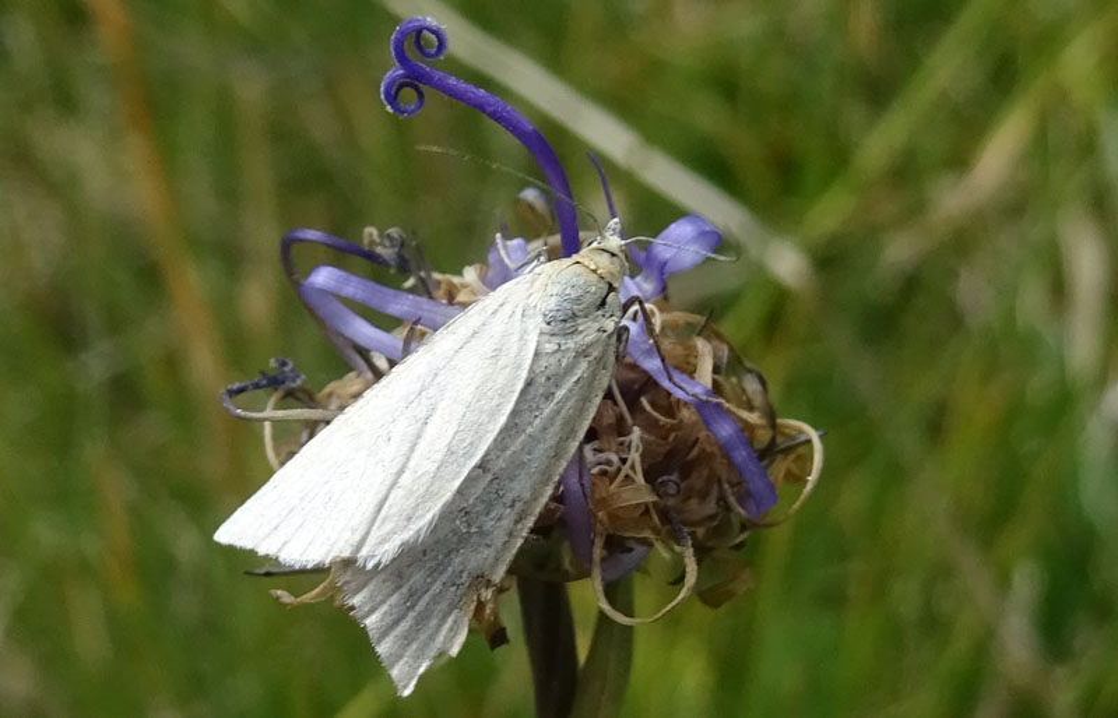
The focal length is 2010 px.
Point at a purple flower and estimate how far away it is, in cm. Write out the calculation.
Position in the image: (503, 270)
Edges: (382, 98), (759, 517)
Apparent span = √((759 - 382)² + (517 - 98)²) = 564 px
Actual span ≈ 1.6 cm
Depth = focal length · actual span / apparent span = 2010 · 1.6 / 564 = 5.7 cm
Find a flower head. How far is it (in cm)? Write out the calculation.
Position in the image: (654, 408)
Edges: (382, 98), (759, 525)
Apparent span = √((759 - 382)² + (525 - 98)²) = 570 px
Actual span ≈ 1.6 cm
Depth = focal length · actual span / apparent span = 2010 · 1.6 / 570 = 5.6 cm
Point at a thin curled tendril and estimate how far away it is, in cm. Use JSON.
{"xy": [478, 101], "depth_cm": 5.5}
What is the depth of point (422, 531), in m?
0.052
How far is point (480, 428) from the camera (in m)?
0.054
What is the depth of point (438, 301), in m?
0.059
